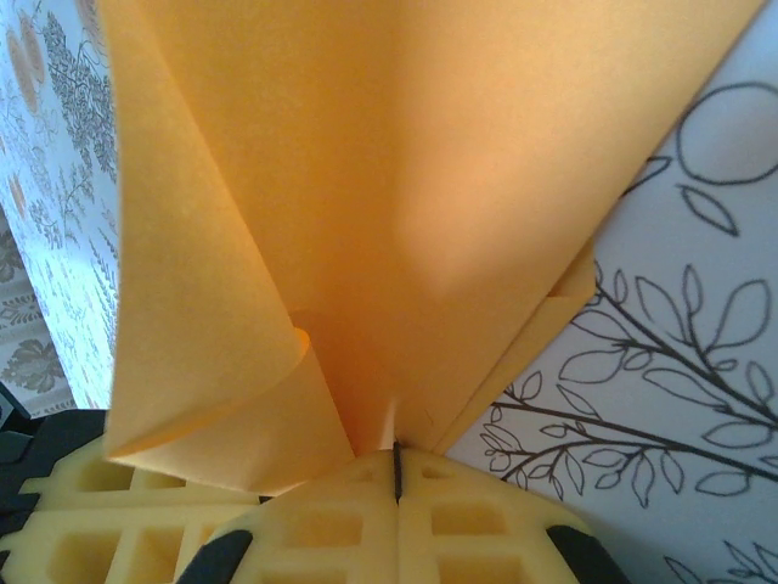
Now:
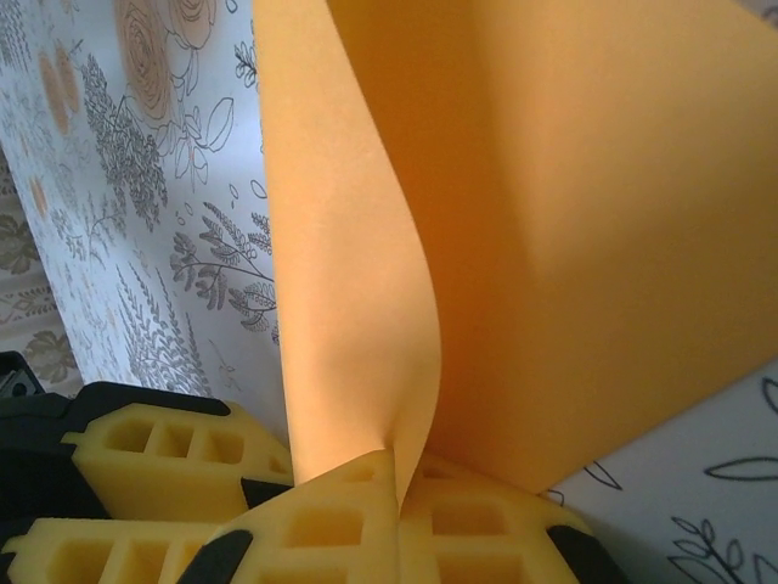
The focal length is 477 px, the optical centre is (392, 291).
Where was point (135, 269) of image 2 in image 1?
[105, 233]
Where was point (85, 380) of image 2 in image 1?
[72, 386]
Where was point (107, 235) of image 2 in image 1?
[78, 207]
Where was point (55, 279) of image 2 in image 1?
[38, 282]
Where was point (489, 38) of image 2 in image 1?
out of view
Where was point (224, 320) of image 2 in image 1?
hidden
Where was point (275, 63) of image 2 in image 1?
out of view
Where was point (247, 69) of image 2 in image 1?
out of view
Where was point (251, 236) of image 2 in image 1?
hidden
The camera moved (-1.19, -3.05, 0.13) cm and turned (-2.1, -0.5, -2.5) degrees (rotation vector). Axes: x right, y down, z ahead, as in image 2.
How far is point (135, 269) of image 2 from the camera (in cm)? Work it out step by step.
Match in image 1: (105, 233)
Lens distortion: small
Corrected for the turn = (105, 233) rotated by (2.1, 0.5, 2.5) degrees = (112, 203)
Disparity in y = 203 - 269 = -66 px
Pixels from centre = 203 - 291 = -88 px
Depth = (focal length · move down - pixels from centre · move ahead) / disparity = (477 · (-3.05) - (-88) · 0.13) / (-66) = (-1454.85 - (-11.44)) / (-66) = -1443.41 / (-66) = 21.9 cm
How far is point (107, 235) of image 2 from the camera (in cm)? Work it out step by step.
Match in image 1: (78, 207)
Lens distortion: small
Corrected for the turn = (78, 207) rotated by (2.1, 0.5, 2.5) degrees = (86, 176)
Disparity in y = 176 - 235 = -59 px
Pixels from centre = 176 - 291 = -115 px
Depth = (focal length · move down - pixels from centre · move ahead) / disparity = (477 · (-3.05) - (-115) · 0.13) / (-59) = (-1454.85 - (-14.95)) / (-59) = -1439.9 / (-59) = 24.4 cm
